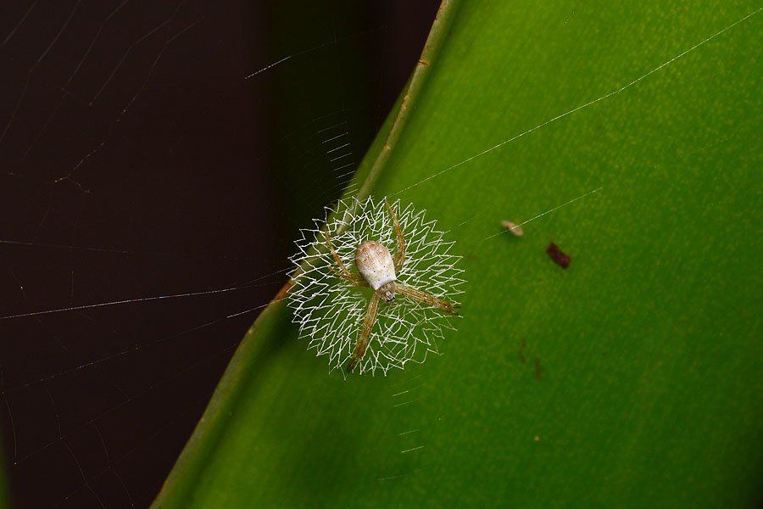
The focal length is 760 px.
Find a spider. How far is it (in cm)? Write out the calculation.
Position in the image: (381, 281)
Opposite edges: (353, 369), (384, 201)
Size in pixels = √((384 - 353)² + (369 - 201)²) = 171 px
True size ≈ 1.4 cm
Distance = focal length × true size / size in pixels = 760 × 1.4 / 171 = 6.2 cm
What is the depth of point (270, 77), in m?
0.082
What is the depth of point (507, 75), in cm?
5.6
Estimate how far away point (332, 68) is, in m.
0.078
